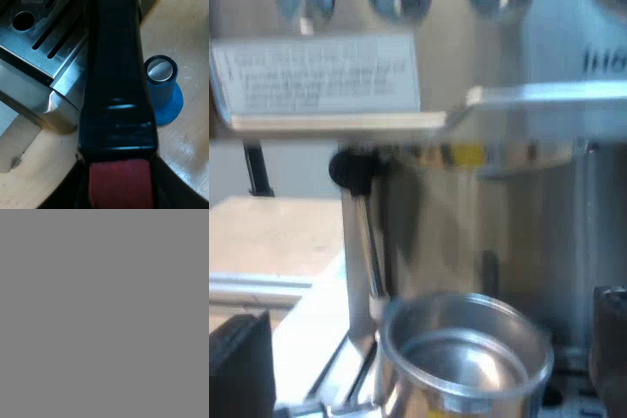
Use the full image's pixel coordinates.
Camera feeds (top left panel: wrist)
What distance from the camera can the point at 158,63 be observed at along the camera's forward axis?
19.0 cm

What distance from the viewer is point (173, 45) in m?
0.270

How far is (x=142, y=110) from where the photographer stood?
87 millimetres

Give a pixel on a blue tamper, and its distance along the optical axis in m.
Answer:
(163, 93), 0.201 m

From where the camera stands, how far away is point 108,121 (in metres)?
0.086

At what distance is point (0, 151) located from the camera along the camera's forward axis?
21.7 centimetres

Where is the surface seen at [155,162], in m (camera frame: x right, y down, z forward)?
(0.019, 0.021, 0.097)

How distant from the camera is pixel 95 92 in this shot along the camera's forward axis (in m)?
0.092

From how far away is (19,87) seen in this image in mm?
216

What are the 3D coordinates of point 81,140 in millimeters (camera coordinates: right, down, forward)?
(-7, 12, 84)

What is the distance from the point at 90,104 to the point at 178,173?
0.166 meters

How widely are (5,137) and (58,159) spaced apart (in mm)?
56

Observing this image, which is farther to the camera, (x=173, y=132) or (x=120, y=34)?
(x=173, y=132)

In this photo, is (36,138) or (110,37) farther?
(36,138)

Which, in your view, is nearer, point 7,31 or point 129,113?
point 129,113

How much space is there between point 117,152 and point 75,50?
151 millimetres

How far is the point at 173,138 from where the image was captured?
0.783 ft

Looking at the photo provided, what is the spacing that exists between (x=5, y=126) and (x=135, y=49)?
0.476 ft
